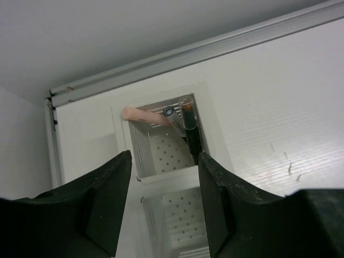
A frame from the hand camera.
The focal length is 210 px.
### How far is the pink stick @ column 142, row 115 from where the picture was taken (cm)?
Roughly 22.4 centimeters.

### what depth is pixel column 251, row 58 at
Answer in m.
It's 0.363 meters away.

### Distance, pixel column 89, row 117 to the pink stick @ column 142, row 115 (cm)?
About 19.0 centimeters, straight-line.

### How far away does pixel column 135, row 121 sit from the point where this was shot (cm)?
24.2 centimeters or so.

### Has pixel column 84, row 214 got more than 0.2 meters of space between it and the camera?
no

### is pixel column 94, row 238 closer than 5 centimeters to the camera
no

